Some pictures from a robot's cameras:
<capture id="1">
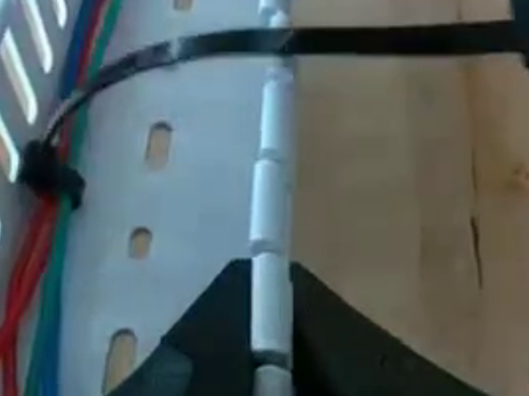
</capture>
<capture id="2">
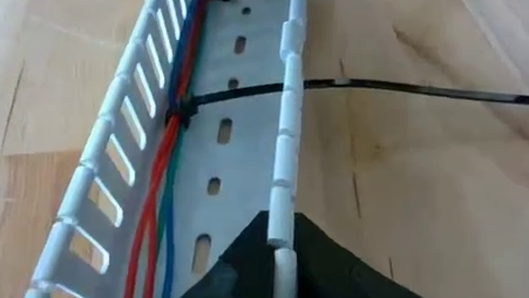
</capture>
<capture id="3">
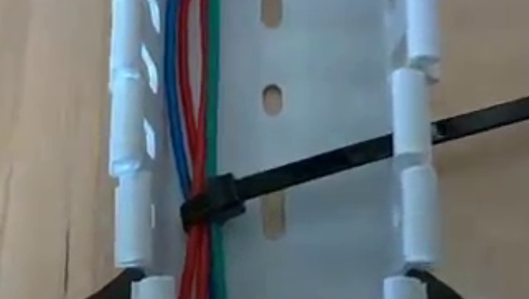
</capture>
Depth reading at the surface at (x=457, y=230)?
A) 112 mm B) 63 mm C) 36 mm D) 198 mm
A
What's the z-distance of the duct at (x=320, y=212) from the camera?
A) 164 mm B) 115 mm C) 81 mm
B
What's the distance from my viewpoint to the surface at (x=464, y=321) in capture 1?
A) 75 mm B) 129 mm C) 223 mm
B
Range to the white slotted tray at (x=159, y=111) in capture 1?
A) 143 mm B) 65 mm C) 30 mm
A
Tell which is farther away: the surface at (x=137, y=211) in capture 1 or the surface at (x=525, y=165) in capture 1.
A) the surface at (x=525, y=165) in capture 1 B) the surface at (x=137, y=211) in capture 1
A
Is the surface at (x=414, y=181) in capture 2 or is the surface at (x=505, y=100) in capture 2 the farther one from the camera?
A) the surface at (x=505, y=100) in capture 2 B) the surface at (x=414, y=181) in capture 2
A
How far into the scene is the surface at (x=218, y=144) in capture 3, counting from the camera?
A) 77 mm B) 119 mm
B
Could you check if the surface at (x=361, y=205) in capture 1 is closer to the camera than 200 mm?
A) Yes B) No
A
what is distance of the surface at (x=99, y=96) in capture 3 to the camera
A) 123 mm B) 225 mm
A
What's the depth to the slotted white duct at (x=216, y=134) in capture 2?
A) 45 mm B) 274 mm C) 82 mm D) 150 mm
D
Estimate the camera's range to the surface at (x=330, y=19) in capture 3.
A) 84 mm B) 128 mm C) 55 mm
B
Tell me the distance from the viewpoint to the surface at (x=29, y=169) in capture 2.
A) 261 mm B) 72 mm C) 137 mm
C
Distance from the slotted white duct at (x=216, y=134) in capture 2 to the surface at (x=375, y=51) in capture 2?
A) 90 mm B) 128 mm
A
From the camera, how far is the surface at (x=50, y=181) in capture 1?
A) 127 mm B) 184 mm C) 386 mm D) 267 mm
A
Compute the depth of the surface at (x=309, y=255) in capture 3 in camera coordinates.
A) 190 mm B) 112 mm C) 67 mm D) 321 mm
B
